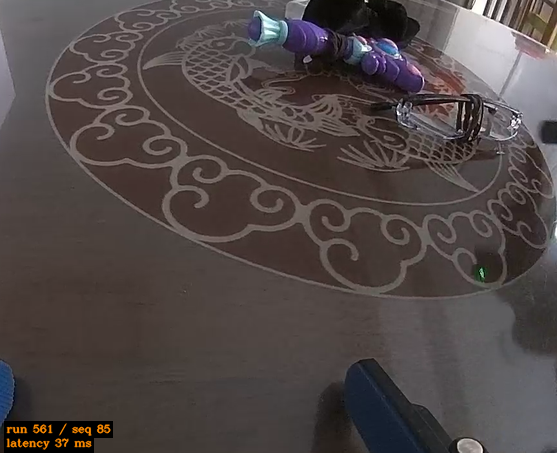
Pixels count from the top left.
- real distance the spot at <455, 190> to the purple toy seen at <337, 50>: 11.5 cm
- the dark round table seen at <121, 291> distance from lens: 12.3 cm
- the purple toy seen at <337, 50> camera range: 24.0 cm
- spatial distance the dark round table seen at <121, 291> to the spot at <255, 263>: 4.8 cm
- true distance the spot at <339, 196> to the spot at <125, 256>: 9.4 cm
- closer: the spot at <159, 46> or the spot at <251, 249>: The spot at <251, 249>
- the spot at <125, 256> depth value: 13.2 cm
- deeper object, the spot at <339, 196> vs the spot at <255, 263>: The spot at <339, 196>
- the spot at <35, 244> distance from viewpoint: 12.6 cm
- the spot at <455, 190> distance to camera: 20.1 cm
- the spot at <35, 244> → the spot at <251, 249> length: 8.1 cm
